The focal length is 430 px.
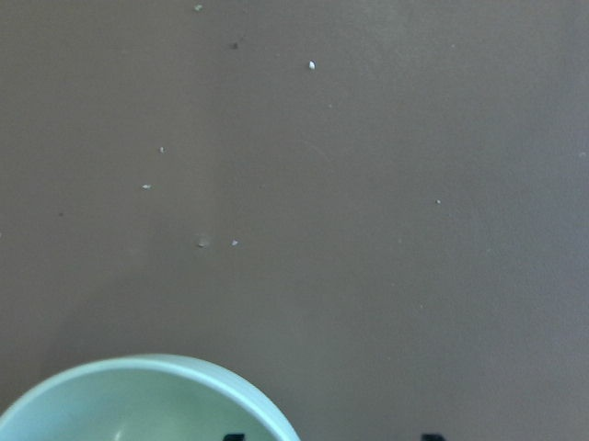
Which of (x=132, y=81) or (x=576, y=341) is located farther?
(x=132, y=81)

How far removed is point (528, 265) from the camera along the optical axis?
0.19m

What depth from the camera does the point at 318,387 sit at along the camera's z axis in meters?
0.20

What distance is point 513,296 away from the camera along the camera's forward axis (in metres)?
0.19

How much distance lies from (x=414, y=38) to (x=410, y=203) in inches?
2.93

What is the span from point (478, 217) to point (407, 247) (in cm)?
3.4

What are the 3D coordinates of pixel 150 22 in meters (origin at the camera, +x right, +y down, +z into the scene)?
(-0.069, -0.094, 0.203)

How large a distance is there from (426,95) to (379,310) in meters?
0.10

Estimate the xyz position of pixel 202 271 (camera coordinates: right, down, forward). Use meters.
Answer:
(-0.044, 0.025, 0.201)

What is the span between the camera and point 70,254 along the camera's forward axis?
20.8 cm

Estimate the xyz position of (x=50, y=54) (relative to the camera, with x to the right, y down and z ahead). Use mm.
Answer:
(-121, -81, 208)

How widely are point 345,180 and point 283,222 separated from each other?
0.03 meters

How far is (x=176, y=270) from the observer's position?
0.664 ft

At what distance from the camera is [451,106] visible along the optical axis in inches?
7.45

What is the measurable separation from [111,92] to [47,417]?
0.14m

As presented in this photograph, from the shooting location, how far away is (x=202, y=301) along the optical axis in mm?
201

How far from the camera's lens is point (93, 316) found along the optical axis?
20.7 cm

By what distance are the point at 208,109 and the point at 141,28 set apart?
0.170 feet

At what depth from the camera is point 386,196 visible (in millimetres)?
192
